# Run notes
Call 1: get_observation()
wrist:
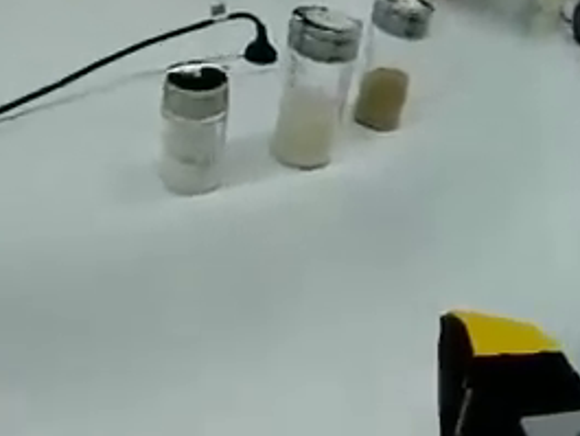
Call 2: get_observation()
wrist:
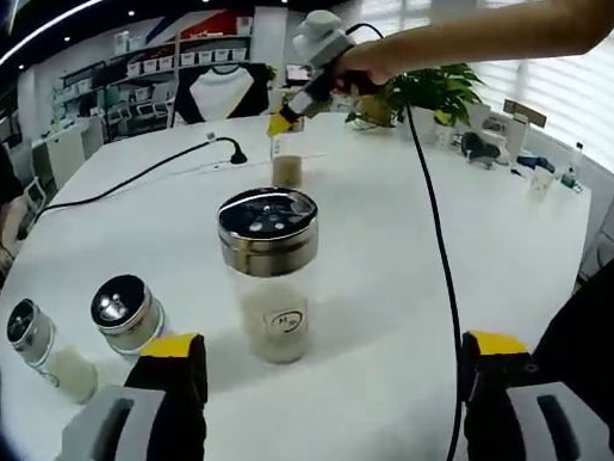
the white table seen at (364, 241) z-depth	30.8 cm
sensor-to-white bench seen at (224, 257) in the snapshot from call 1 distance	30.1 cm
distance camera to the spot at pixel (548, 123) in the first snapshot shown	50.7 cm
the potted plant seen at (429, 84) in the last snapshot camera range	65.9 cm
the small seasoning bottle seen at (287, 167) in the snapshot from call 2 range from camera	40.5 cm
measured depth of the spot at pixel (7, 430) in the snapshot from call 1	18.9 cm
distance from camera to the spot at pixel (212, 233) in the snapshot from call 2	31.1 cm
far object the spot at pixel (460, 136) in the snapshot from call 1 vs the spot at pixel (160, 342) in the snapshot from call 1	the spot at pixel (460, 136) in the snapshot from call 1
